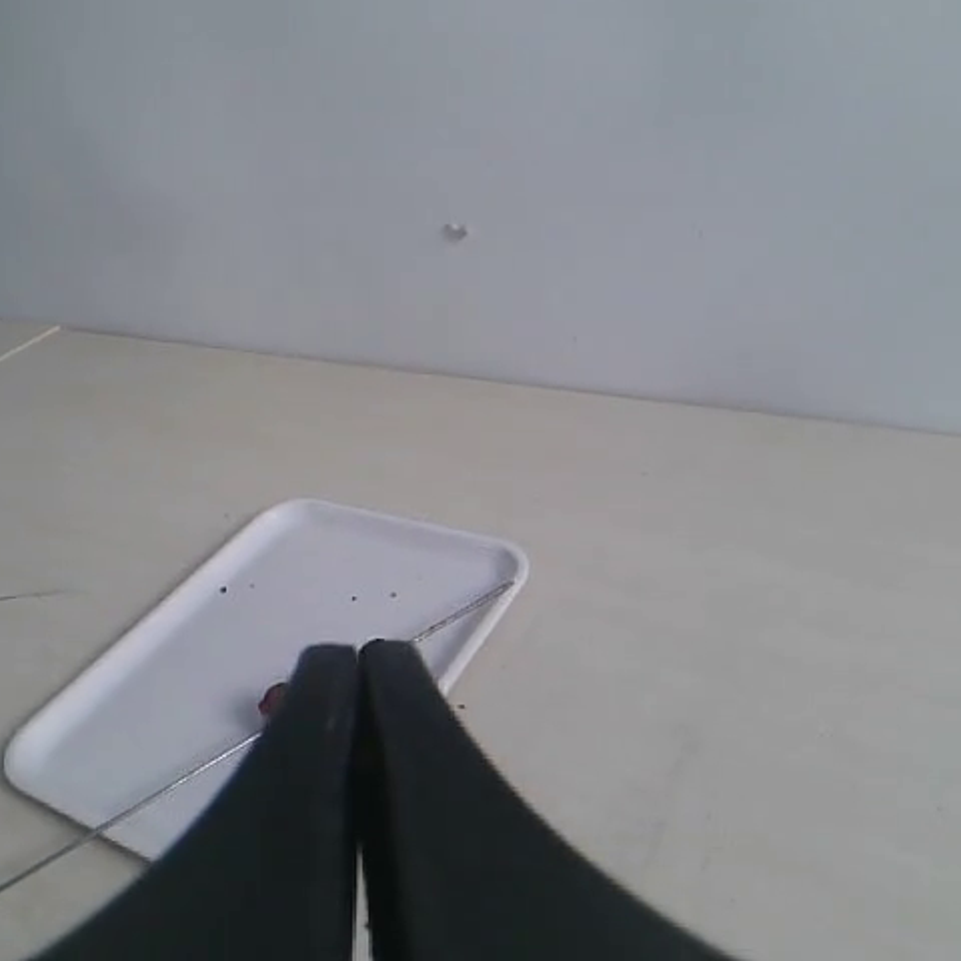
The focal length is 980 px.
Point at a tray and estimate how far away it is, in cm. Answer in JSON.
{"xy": [315, 571], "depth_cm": 61.4}
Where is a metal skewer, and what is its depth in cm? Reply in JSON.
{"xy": [497, 591], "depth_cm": 56.2}
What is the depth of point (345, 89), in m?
0.73
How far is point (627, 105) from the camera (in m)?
0.62
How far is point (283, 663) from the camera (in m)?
0.55
